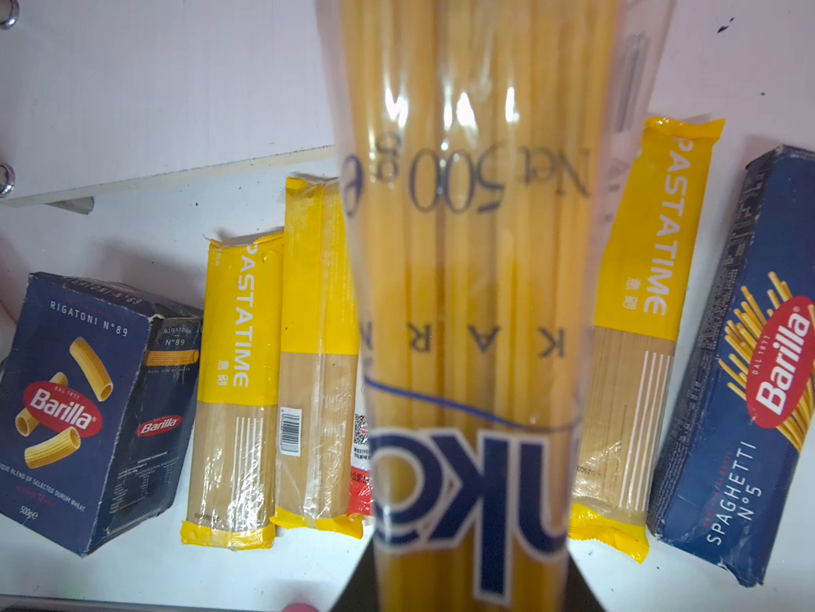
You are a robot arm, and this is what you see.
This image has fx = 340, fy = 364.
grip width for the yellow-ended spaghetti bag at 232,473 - 0.07 m
